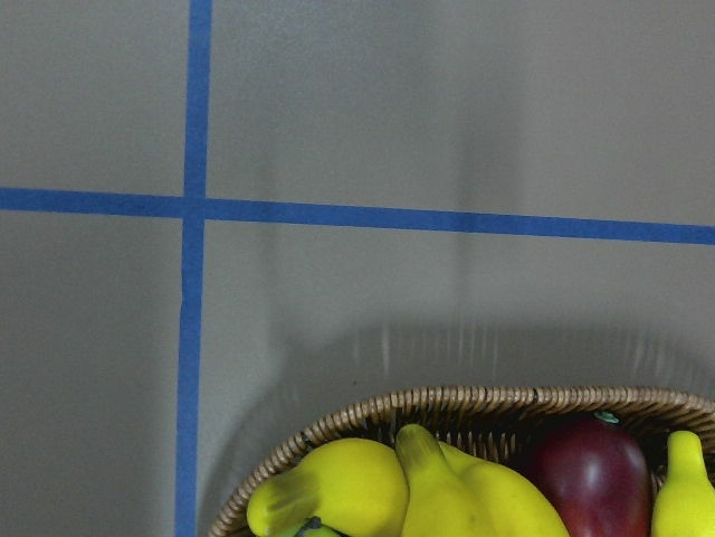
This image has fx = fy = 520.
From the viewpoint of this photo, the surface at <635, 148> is 0.270m away.
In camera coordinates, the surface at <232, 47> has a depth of 0.239m.
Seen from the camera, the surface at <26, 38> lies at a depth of 0.227m.
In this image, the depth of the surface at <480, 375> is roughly 0.270m.
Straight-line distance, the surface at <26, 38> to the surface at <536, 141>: 0.244m.
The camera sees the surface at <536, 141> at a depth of 0.262m.
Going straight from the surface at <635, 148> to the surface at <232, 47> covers 0.209m.
